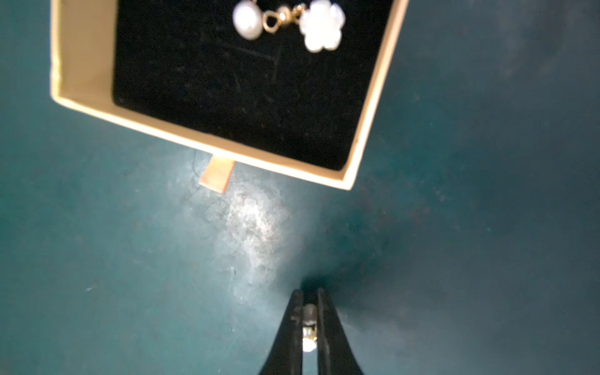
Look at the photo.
What is the separation between the fingertips and the drawer seen at (82, 74), in cm?
About 12.3cm.

pointing at the pearl-and-flower earring seen at (285, 19): required horizontal and vertical move
[cm]
Shift 0.8cm left and 10.5cm up.

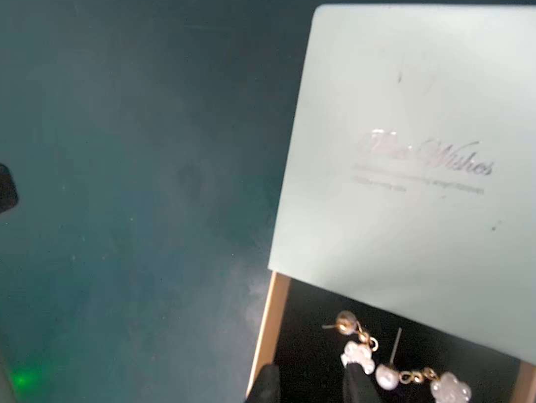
What is the separation between the fingertips and the mint sleeve seen at (451, 163), in cm?
About 7.6cm.

